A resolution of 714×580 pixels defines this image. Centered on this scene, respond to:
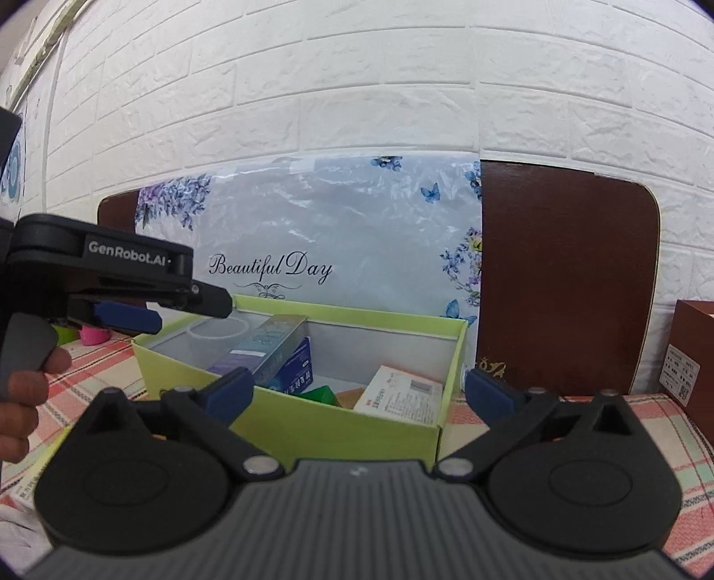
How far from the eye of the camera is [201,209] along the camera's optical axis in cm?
38.7

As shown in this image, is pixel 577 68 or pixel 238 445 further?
pixel 577 68

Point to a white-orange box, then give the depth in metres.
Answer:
[397,395], 0.270 metres

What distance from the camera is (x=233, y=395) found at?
0.348 ft

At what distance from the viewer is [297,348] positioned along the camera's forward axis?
326 millimetres

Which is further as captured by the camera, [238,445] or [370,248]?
[370,248]

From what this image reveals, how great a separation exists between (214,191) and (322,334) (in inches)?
8.77

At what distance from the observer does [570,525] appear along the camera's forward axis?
3.4 cm

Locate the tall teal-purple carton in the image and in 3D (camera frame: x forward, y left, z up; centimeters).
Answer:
(263,348), at (27.3, 8.0, -5.1)

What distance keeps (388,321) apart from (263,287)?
16.0cm

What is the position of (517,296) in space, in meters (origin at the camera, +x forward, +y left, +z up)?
(0.306, -0.160, -0.008)

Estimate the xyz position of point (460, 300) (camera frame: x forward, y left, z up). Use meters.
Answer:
(0.323, -0.103, -0.012)

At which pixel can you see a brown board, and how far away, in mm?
(562, 286), 289 mm

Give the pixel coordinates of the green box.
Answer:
(319, 395)

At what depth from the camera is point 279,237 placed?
0.36m

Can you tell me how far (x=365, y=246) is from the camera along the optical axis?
0.34m

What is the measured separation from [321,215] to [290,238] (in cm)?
4.5

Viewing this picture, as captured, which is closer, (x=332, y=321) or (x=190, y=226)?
(x=332, y=321)

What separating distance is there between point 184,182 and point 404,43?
1.091 ft

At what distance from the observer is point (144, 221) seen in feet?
1.38

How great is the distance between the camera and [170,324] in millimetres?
302

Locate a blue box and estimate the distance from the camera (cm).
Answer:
(295, 377), 32.2 cm

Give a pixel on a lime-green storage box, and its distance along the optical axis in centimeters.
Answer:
[393,435], 16.6 centimeters
